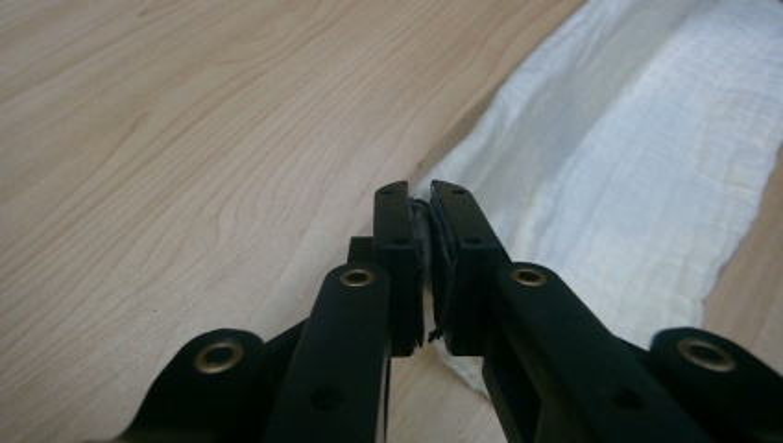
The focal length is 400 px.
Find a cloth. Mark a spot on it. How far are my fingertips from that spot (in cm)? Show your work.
Where the fingertips would meet: pixel (427, 228), depth ≈ 11.2 cm
Cloth: pixel (612, 161), depth ≈ 19.2 cm
Ahead = object depth - fingertip depth = 19.2 - 11.2 = 8.0 cm
Right of the fingertips ≈ 9.6 cm
Down from the fingertips ≈ -3.1 cm
Distance = √(ahead² + right² + down²) = √(8.0² + 9.6² + (-3.1)²) = 12.9 cm
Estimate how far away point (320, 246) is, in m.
0.170
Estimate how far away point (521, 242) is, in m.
0.171
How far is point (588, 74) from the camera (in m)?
0.214
